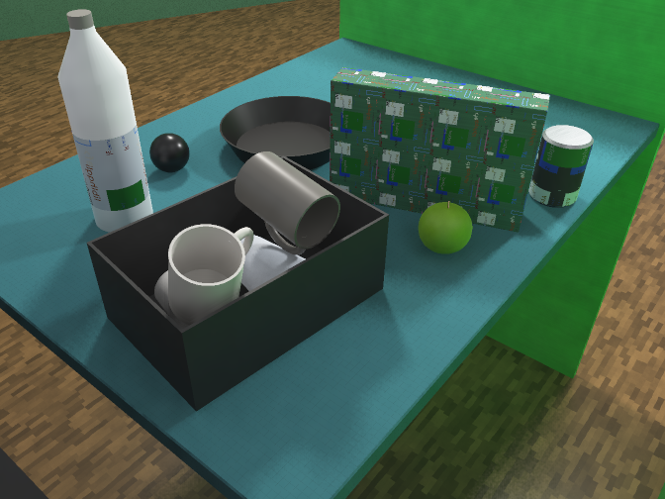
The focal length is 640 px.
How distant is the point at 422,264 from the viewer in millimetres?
896

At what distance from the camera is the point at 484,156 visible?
90.7 cm

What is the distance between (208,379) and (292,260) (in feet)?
0.572

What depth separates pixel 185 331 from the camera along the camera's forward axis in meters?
0.617

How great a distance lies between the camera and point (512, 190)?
3.031 feet

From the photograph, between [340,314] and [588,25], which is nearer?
[340,314]

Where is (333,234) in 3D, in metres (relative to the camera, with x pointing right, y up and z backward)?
(0.002, 0.021, -0.878)

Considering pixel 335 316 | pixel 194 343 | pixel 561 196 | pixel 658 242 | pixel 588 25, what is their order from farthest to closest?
pixel 658 242 → pixel 588 25 → pixel 561 196 → pixel 335 316 → pixel 194 343

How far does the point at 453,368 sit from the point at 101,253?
0.435 metres

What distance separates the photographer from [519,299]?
1679mm

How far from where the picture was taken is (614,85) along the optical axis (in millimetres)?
1273

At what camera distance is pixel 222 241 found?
27.02 inches

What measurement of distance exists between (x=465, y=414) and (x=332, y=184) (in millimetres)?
966

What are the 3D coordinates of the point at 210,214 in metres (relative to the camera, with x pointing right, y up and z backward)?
(-0.163, 0.047, -0.840)

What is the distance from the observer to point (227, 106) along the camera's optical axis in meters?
1.298

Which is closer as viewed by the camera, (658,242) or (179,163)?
(179,163)

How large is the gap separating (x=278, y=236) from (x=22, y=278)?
369 mm
